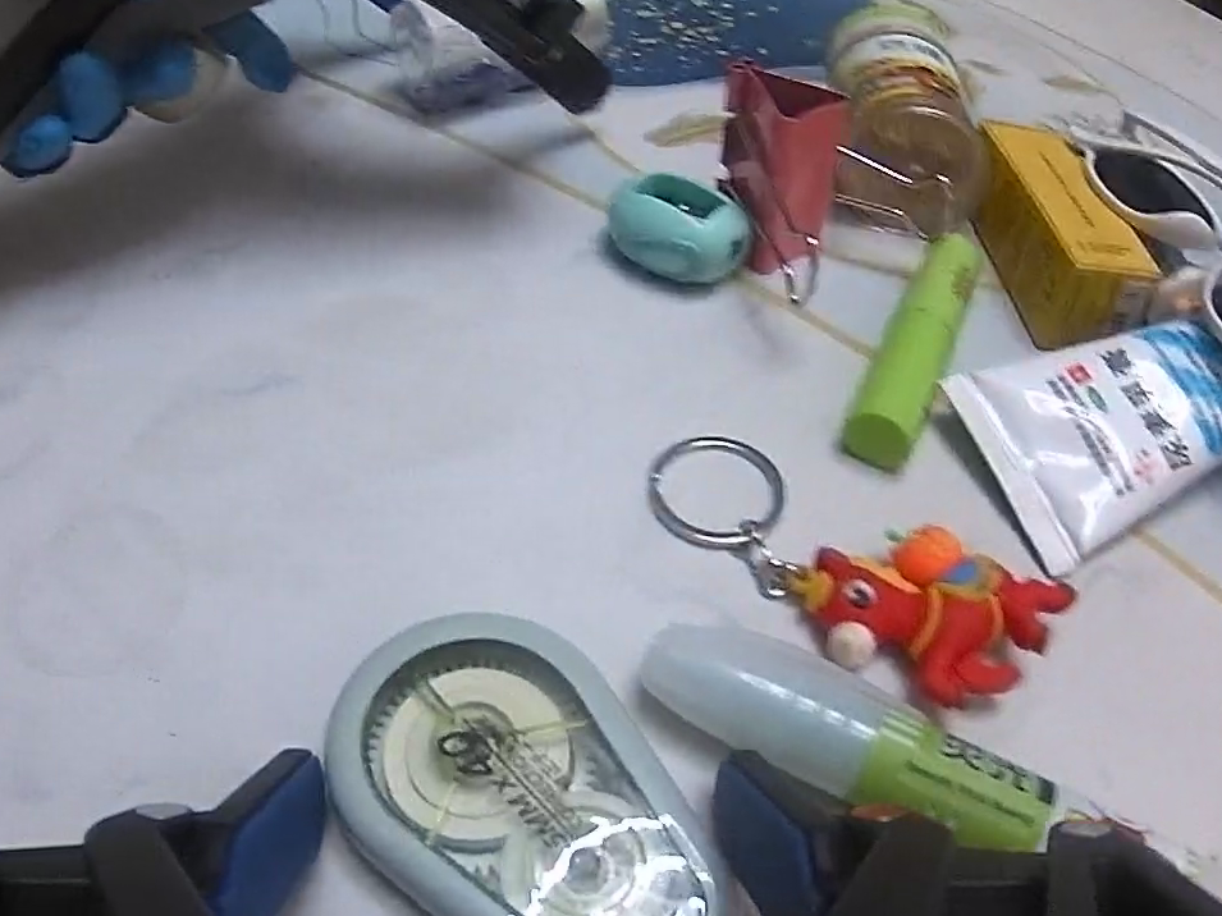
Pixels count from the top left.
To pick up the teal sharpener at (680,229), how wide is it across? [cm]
About 4.1 centimetres across.

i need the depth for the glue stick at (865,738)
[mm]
Maybe 156 millimetres.

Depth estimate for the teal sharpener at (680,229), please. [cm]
The depth is 23.8 centimetres.

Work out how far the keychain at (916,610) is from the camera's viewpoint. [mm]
I'd say 179 millimetres.

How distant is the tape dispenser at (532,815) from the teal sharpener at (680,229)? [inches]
The distance is about 6.2 inches.

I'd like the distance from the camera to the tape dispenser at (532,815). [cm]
It's 15.6 centimetres away.

